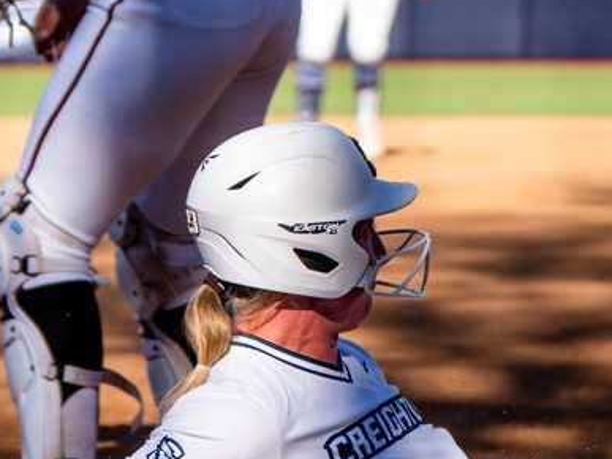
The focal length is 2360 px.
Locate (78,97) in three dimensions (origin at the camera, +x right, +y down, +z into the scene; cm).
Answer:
(-50, -29, 524)

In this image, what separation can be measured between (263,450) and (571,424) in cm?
351

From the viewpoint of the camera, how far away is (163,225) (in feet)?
18.9

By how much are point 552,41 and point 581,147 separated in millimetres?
9150

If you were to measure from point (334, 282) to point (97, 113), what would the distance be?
1.59m

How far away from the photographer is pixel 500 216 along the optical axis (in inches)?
503

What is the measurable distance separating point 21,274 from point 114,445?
159 cm

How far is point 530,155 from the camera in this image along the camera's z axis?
1630 centimetres

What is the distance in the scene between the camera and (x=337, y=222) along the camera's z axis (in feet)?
12.3

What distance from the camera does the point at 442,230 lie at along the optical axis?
39.8 feet

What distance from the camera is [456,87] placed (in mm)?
23561

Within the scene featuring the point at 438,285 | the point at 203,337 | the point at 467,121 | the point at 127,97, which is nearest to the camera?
the point at 203,337

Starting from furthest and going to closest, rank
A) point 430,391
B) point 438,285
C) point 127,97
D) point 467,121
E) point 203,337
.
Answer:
point 467,121, point 438,285, point 430,391, point 127,97, point 203,337

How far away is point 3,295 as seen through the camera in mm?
5355

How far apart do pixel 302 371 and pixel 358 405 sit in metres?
0.12

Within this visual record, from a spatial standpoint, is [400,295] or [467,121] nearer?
[400,295]

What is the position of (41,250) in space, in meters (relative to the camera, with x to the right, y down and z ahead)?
(-0.59, 0.05, 5.31)

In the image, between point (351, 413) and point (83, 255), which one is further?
point (83, 255)

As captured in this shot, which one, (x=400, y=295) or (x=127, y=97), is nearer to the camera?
(x=400, y=295)

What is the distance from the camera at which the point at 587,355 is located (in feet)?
27.4

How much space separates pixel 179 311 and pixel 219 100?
597 mm

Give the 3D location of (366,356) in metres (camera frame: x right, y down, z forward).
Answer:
(0.10, 0.22, 4.00)

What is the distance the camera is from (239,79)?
18.4ft
